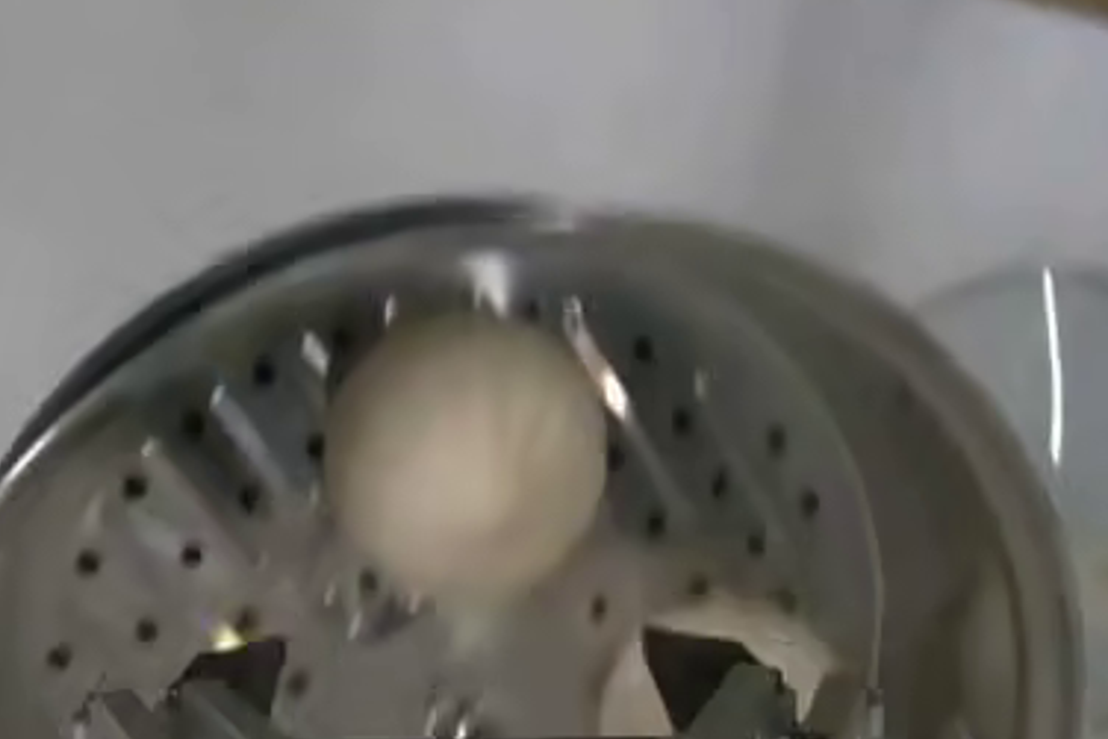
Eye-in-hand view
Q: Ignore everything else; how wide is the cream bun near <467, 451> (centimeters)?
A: 7 cm
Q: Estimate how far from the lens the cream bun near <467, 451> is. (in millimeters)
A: 227 mm
